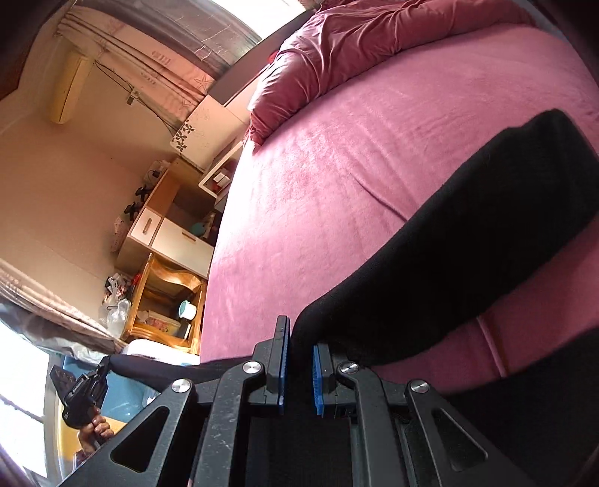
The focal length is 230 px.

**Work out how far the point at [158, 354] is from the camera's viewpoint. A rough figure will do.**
approx. 0.79 m

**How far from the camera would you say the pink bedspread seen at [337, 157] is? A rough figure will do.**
approx. 0.46 m

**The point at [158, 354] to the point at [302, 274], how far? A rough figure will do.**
approx. 0.82 m

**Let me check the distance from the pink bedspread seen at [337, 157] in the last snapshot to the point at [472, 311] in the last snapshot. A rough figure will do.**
approx. 0.41 m

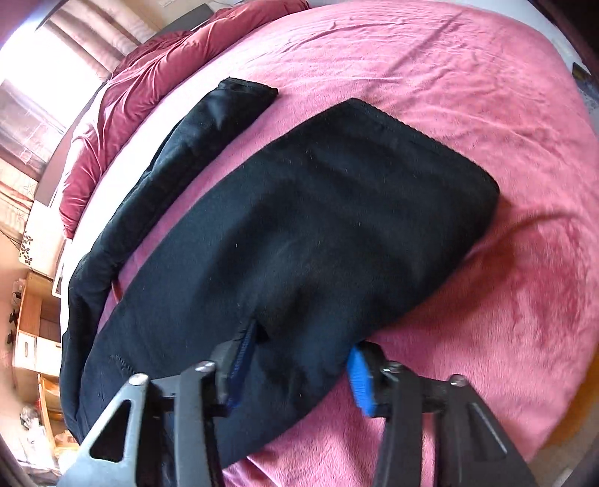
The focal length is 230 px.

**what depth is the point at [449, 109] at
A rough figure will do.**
approx. 0.14 m

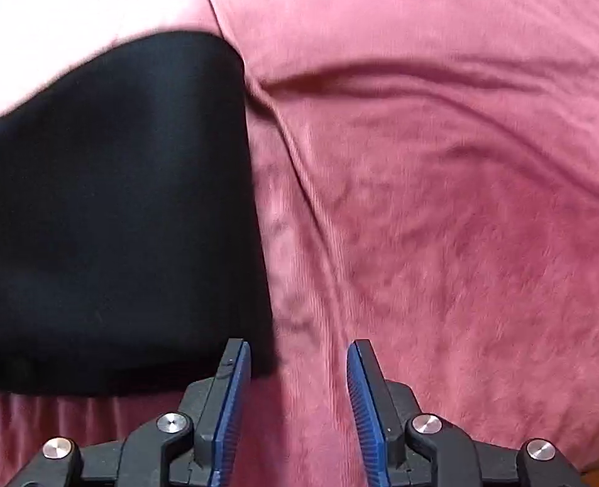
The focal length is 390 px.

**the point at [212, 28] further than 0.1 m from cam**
yes

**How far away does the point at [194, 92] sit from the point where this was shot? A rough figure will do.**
approx. 0.16 m

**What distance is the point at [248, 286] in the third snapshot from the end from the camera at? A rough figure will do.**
approx. 0.47 m

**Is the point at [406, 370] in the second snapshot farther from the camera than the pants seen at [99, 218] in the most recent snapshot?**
no

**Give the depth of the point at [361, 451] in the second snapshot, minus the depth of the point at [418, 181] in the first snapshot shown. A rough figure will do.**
-0.20 m

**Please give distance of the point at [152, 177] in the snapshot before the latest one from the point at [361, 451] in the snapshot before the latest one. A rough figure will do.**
approx. 0.28 m

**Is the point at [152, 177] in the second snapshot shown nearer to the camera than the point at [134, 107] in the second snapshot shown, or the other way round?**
the point at [152, 177] in the second snapshot shown

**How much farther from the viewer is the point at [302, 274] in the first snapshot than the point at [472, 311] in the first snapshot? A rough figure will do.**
approx. 0.21 m

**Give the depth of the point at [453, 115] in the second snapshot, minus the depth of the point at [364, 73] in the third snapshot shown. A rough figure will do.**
-0.08 m

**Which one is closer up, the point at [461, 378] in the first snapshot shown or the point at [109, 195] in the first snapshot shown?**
the point at [461, 378] in the first snapshot shown

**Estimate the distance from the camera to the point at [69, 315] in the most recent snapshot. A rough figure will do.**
approx. 0.13 m

